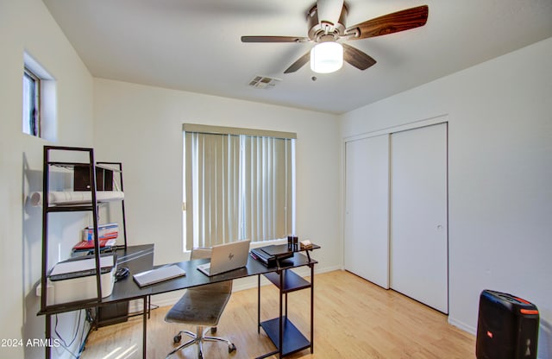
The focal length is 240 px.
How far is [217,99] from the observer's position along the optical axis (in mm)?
3201

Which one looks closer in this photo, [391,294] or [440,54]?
[440,54]

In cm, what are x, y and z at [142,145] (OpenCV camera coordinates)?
(-155, -40, 282)

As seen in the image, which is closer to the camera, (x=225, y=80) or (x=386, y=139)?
(x=225, y=80)

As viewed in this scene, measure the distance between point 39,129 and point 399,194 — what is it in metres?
3.66

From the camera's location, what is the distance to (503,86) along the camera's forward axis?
2176mm

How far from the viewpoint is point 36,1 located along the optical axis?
143 centimetres

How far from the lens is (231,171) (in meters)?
3.27

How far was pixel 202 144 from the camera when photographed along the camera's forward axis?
310 centimetres

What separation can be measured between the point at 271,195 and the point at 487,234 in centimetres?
244

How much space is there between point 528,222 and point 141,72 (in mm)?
3795

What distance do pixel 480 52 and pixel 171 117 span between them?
3196mm

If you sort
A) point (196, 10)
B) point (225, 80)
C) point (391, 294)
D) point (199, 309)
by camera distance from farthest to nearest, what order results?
point (391, 294) > point (225, 80) > point (199, 309) > point (196, 10)

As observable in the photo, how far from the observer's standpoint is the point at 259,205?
347 cm

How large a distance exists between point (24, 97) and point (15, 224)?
2.76 ft

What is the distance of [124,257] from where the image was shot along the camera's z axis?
2.16 meters

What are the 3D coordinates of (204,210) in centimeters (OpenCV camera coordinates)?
(-92, 39, 312)

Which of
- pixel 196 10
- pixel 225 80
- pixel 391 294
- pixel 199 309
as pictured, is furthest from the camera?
pixel 391 294

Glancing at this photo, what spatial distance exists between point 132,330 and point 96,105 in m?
2.37

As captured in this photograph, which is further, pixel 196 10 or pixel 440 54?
pixel 440 54

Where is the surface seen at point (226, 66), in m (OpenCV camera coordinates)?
(-0.48, -1.10, 2.35)

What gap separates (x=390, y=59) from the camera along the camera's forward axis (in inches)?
87.2

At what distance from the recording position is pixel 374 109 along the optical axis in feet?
11.4
